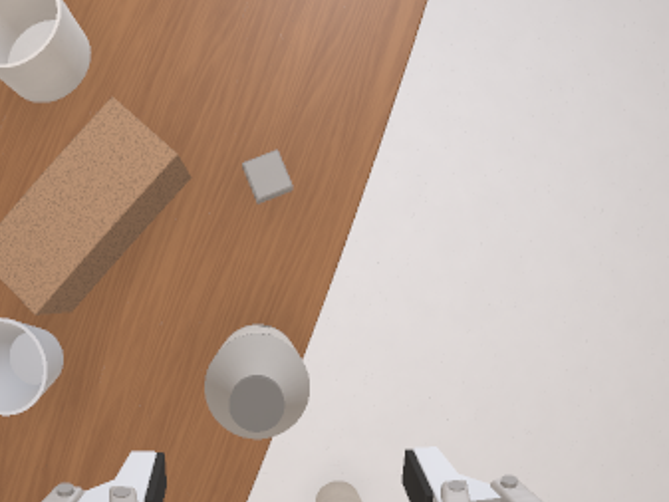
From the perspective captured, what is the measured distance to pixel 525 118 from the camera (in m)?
1.324

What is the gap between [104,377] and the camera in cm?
51.1

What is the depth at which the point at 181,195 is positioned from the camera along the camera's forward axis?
0.529 metres

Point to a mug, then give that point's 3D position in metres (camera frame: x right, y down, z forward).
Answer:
(20,30), at (-0.292, -0.209, 0.512)

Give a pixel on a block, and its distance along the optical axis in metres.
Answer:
(267, 177), 0.515 metres

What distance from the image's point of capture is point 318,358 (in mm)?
1237

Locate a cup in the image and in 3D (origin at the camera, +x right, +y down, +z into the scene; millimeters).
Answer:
(8, 364), at (-285, 103, 494)

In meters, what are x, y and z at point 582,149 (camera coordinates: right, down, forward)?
(0.567, -0.223, 1.337)

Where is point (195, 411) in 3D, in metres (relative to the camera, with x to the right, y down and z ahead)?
(-0.118, 0.140, 0.518)

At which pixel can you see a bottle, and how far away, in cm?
(257, 391), 32.7 cm

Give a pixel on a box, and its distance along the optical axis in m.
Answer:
(84, 211), 0.426 m

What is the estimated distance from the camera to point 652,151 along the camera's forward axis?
4.465 feet

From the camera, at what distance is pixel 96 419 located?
50.7 cm

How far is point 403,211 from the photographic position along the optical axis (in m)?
1.277

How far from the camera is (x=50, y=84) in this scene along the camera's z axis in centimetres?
48.5
